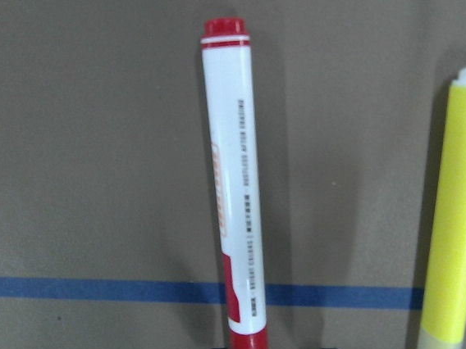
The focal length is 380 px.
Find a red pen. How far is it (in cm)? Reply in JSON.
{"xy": [229, 180], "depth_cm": 12.8}
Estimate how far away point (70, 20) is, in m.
0.131
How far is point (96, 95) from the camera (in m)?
0.138
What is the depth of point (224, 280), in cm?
15.6
